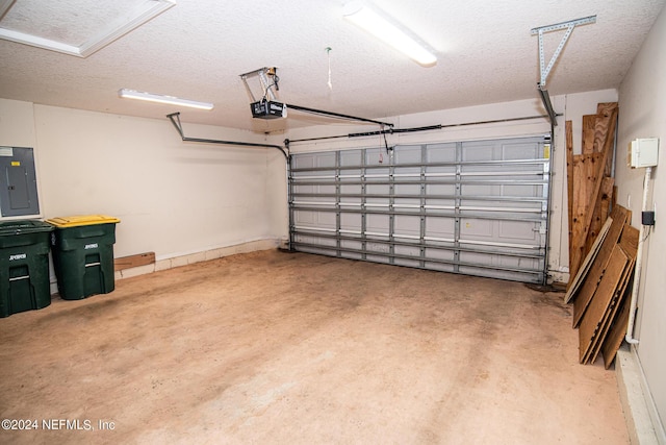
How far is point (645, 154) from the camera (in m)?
2.180
